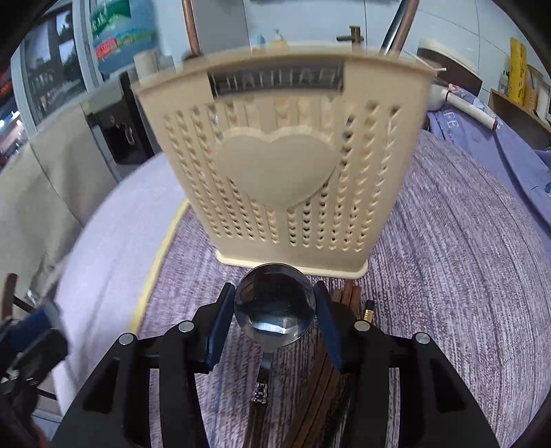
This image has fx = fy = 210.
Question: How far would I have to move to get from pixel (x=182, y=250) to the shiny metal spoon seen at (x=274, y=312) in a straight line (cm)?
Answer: 14.2

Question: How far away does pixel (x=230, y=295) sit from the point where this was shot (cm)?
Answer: 10.7

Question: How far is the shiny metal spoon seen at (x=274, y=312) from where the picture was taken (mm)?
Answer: 100

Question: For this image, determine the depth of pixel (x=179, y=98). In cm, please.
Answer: 8.5

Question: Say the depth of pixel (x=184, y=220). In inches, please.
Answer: 9.1

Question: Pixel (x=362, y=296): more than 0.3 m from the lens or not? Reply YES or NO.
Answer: NO.

